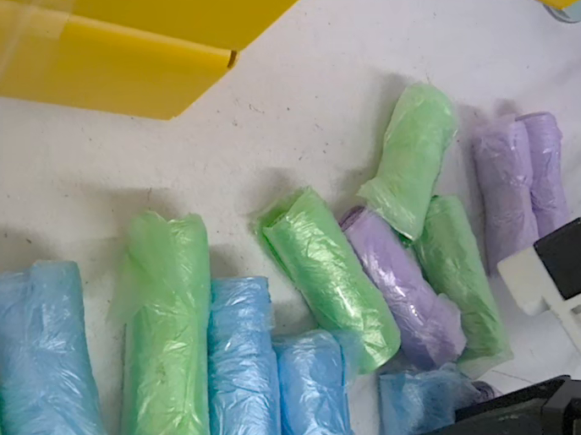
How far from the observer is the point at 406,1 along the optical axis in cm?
45.4

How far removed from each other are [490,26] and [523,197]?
0.513 feet

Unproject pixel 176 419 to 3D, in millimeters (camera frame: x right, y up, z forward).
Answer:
(-50, -82, 236)

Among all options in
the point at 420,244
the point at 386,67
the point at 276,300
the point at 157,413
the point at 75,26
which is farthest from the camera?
the point at 386,67

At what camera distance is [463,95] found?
47.4 cm

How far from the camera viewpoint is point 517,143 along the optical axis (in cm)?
44.2

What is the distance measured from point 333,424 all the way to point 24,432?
6.05 inches

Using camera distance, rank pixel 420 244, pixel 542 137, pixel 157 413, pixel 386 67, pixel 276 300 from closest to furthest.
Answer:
pixel 157 413
pixel 276 300
pixel 420 244
pixel 386 67
pixel 542 137

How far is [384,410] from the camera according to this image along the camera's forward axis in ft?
1.144

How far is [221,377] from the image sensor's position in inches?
10.44

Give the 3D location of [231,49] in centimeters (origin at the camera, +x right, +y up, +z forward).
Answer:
(-2.6, 6.4, 23.9)

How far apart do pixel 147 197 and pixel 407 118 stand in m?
0.182

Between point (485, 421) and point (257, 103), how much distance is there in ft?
0.671

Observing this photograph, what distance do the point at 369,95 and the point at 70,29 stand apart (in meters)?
0.241

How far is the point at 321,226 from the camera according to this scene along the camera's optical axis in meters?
0.315

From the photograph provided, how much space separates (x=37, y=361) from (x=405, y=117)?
269mm

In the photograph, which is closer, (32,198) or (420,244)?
(32,198)

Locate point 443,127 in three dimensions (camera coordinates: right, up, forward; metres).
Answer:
(0.096, 0.052, 0.392)

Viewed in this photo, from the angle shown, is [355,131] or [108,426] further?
[355,131]

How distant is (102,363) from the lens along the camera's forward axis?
10.04 inches

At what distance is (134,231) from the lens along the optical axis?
24.8 centimetres

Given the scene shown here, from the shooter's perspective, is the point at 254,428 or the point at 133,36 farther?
the point at 254,428

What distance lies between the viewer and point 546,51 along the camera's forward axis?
1.855ft
